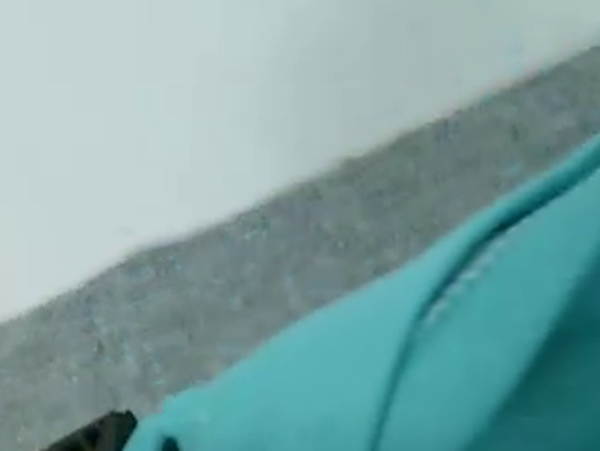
### Tell me the distance from the viewpoint to the point at <189, 103>.
A. 0.360m B. 0.208m
A.

### Give an estimate of the distance between the point at <202, 81> and the point at <171, 335>.
A. 0.034m B. 0.050m C. 0.111m D. 0.075m
C.

### I want to know how far the point at <318, 232> is from the camera.
A. 0.376m B. 0.791m
A.

### distance camera the point at <122, 231>
A. 0.397m B. 0.820m C. 0.192m
A.

### Please tell me the depth of the point at <397, 174> as seen from the camera.
A. 0.192m B. 0.380m
B.

### Depth estimate for the point at <202, 81>, please.
A. 0.682m B. 0.355m
B.

### How far is the point at <372, 0> from where the picture was taken?
A. 0.244m B. 0.350m
B.

### Has the point at <171, 335> got more than 0.9m of space between it and the camera?
A. Yes B. No
B.

